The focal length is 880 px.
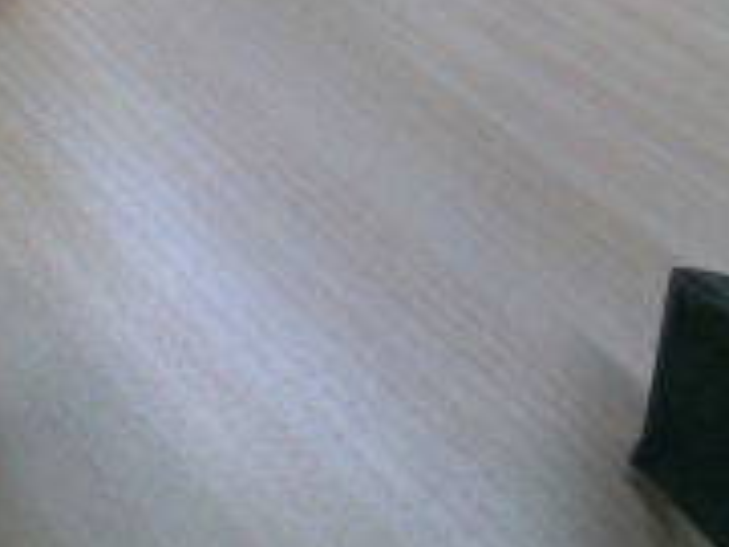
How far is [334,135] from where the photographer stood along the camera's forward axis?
12.6cm

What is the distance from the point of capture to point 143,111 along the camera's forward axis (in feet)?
0.41

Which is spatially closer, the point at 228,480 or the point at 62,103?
the point at 228,480

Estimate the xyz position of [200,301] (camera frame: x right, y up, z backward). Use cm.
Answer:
(-2.1, -0.4, -11.1)

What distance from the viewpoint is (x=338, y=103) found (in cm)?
12.9

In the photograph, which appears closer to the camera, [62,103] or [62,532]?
[62,532]

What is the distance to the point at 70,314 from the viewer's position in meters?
0.11

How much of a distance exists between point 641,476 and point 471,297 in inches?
1.13

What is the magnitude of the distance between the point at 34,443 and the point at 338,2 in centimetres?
8.1

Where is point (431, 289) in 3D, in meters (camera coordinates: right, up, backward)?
(0.008, -0.002, -0.116)

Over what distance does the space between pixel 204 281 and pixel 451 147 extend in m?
0.04

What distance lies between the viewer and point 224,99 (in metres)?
0.13

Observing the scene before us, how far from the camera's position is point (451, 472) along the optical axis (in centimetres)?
10.5

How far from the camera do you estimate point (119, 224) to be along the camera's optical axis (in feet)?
0.38

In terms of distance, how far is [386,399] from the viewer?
0.354 ft

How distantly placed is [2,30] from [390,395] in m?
0.08

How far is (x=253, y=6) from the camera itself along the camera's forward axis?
5.35 inches

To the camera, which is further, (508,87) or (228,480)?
(508,87)

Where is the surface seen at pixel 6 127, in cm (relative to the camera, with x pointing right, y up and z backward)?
(-5.1, 2.1, -12.0)

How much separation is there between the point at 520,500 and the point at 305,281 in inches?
1.45

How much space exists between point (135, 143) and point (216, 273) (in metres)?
0.02
